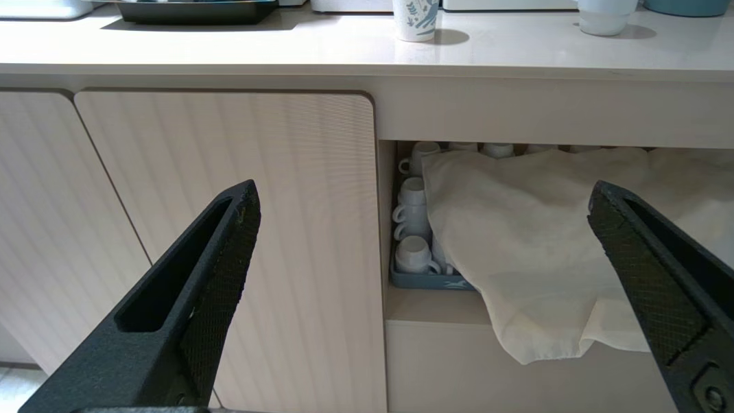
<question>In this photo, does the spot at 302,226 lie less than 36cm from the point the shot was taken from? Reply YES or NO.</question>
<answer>NO</answer>
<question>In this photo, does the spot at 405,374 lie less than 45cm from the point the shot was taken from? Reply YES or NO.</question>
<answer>NO</answer>
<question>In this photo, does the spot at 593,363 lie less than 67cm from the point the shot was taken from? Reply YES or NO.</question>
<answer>NO</answer>
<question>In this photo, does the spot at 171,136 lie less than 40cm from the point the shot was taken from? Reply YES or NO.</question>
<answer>NO</answer>
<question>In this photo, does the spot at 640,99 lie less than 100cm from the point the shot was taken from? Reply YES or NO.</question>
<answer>YES</answer>
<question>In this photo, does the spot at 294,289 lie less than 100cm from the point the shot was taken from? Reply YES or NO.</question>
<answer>YES</answer>
